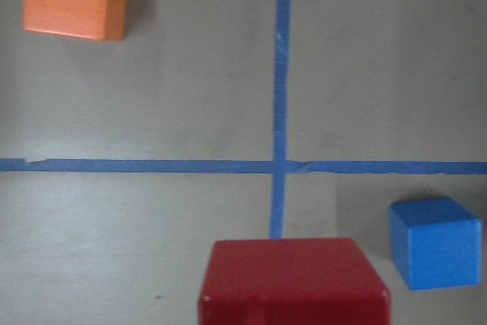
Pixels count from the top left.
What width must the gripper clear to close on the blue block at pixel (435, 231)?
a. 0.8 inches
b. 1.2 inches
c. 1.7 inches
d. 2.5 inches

d. 2.5 inches

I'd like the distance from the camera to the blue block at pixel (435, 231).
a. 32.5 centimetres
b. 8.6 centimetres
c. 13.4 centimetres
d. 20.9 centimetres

a. 32.5 centimetres

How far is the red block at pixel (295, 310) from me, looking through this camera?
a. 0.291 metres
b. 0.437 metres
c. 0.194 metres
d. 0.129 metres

d. 0.129 metres

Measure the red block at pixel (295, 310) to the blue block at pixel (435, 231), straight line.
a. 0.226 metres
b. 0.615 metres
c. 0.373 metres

a. 0.226 metres

